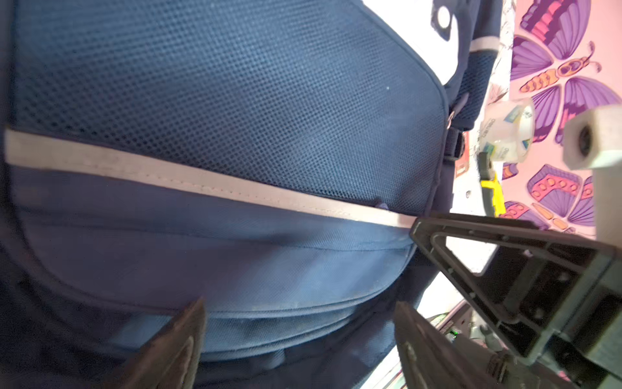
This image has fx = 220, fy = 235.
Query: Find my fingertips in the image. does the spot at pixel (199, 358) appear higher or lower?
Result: In the image, the spot at pixel (199, 358) appears lower than the fingertips.
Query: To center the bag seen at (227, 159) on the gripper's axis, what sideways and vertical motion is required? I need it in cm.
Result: The gripper should go 2.9 centimetres to the left and 5.7 centimetres up.
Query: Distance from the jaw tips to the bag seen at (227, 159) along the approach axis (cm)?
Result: Still 2.6 centimetres.
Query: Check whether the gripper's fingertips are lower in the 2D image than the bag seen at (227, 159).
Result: Yes.
